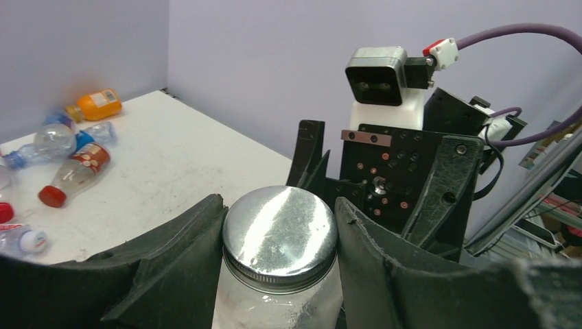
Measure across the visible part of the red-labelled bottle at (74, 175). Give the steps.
Actual size ~ 5.7 cm
Edges: (63, 164), (85, 186)
Size in the image = sqrt((85 - 63)**2 + (186 - 164)**2) = 31 px
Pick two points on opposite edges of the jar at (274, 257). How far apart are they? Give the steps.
Actual size ~ 4.8 cm
Edges: (223, 257), (335, 257)
Size in the image = 335 - 223 = 112 px
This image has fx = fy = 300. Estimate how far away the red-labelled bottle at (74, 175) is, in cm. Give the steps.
Depth = focal length * actual size / size in the image = 300 * 5.7 / 31 = 55.2 cm
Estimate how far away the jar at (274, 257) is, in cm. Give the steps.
Depth = focal length * actual size / size in the image = 300 * 4.8 / 112 = 12.9 cm
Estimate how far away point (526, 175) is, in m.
0.646
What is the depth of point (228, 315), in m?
0.134
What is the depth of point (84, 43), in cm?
68.4
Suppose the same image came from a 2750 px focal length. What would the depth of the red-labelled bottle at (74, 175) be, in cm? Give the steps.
Depth = focal length * actual size / size in the image = 2750 * 5.7 / 31 = 505.6 cm
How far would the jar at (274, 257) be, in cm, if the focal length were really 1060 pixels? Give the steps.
Depth = focal length * actual size / size in the image = 1060 * 4.8 / 112 = 45.4 cm
